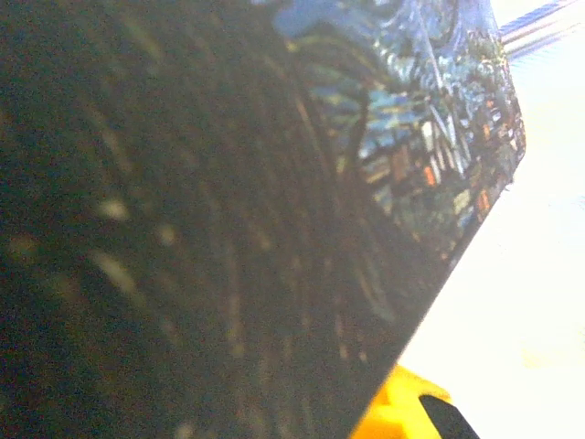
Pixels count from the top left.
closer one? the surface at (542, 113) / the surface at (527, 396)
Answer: The surface at (527, 396)
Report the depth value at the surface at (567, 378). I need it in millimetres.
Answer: 550 millimeters
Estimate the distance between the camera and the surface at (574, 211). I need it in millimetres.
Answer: 572 millimeters
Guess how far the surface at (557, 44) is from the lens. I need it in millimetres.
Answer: 617 millimeters
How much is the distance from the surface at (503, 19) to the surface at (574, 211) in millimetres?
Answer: 346 millimeters
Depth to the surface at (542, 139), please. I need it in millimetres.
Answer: 612 millimeters
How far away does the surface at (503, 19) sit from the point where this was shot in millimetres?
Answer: 611 millimeters
